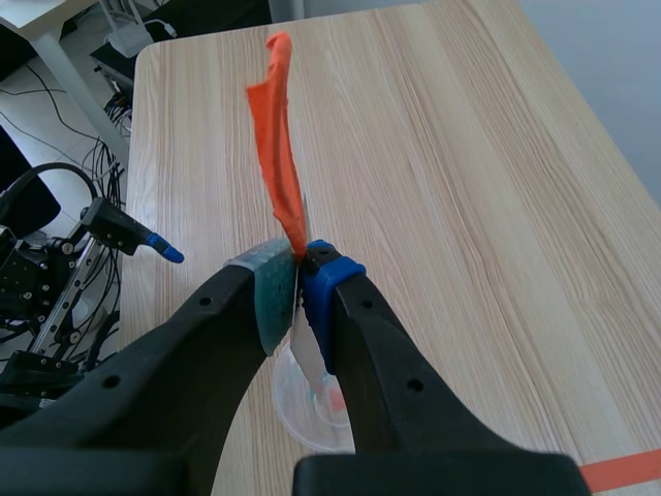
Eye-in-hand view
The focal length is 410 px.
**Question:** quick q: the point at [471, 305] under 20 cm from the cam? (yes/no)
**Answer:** no

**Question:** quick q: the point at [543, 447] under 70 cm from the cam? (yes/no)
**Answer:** yes

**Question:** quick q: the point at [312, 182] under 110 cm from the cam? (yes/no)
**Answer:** yes

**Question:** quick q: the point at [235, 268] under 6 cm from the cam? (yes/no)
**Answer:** no

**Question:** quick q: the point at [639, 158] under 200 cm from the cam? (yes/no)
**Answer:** yes

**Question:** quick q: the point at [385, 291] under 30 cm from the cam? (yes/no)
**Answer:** no

